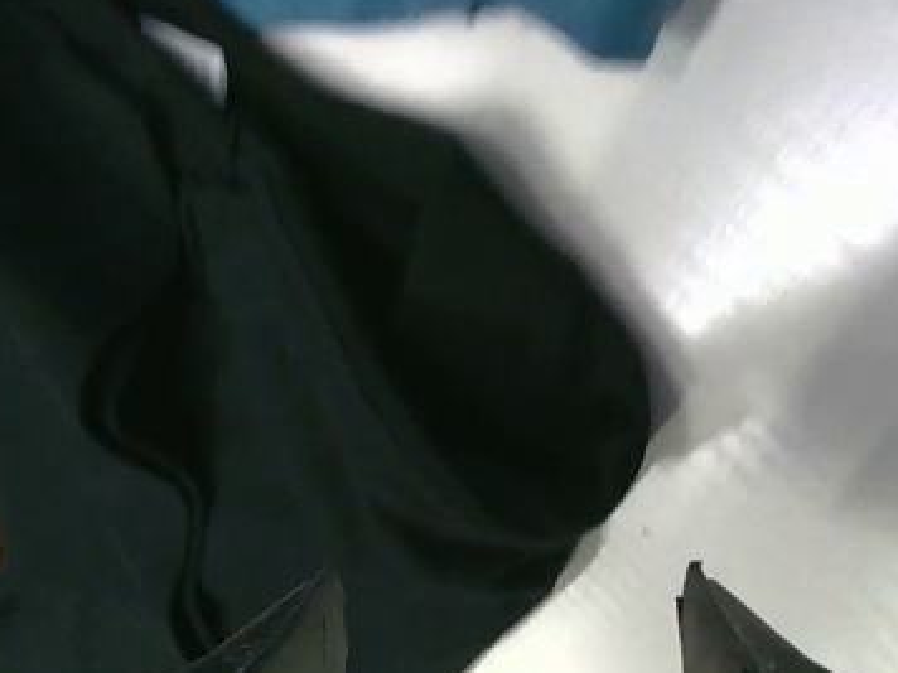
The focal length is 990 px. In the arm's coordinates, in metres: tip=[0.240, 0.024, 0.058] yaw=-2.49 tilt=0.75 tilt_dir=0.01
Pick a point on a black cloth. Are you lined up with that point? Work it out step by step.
Black cloth: at (167, 351)
Spot straight below the gripper: (665, 491)
Offset right in the image ≈ -0.123 m
Offset up in the image ≈ 0.009 m
Image right, in the arm's axes = (cos(yaw), sin(yaw)) = (cos(-2.49), sin(-2.49)) = (-0.795, -0.606)
Image up, in the arm's axes = (-sin(yaw), cos(yaw)) = (0.606, -0.795)
Move = offset right × image right + offset up × image up = -0.123 × (-0.795, -0.606) + 0.009 × (0.606, -0.795) = (0.103, 0.067) m
Goal = tip + move = (0.240, 0.024) + (0.103, 0.067) = (0.343, 0.091) m
Length of the move = √(0.103² + 0.067²) = 0.123 m
Lined up (within 0.02 m)? 0.123 ≥ 0.02, so no
